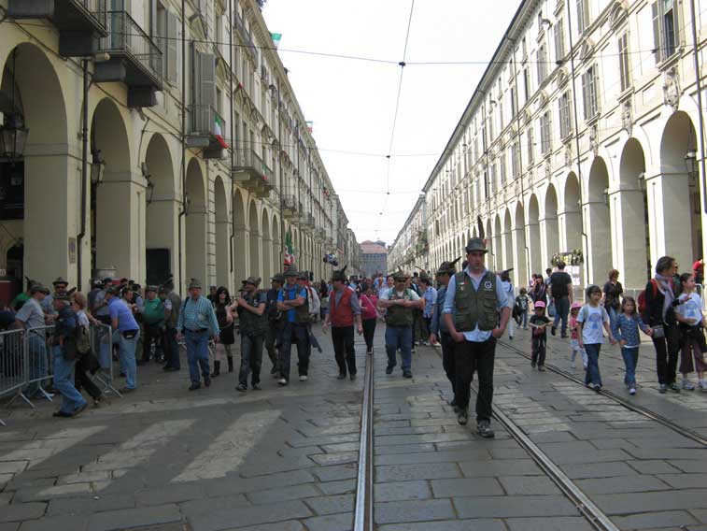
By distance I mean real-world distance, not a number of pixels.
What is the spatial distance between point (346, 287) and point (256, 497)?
18.5 feet

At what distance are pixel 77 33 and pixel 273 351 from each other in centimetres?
675

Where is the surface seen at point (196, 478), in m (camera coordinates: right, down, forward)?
(-1.26, 1.71, 4.93)

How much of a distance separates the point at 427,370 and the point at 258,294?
3.08m

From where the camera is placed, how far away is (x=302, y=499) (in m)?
4.27

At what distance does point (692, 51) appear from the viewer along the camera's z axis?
1584cm

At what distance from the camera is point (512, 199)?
36688mm

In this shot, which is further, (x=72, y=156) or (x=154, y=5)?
(x=154, y=5)

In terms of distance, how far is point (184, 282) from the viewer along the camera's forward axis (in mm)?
18594

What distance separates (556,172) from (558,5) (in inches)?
279

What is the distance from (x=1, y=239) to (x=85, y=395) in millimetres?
8601

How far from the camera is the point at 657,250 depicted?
18.4 meters

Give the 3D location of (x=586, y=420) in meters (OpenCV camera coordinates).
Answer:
(2.38, 1.58, 6.26)

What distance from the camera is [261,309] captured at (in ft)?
30.1

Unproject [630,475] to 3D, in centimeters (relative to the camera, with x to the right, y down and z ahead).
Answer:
(202, 153, 447)

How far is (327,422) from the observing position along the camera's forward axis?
6699mm

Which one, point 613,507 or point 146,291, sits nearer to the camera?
point 613,507

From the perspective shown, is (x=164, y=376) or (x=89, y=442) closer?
(x=89, y=442)

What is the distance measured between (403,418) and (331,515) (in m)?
2.78

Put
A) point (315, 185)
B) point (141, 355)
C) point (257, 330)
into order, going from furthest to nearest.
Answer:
1. point (315, 185)
2. point (141, 355)
3. point (257, 330)

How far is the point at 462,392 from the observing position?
6.06m

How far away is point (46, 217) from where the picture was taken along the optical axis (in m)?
11.6

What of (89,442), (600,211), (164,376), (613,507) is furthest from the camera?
(600,211)
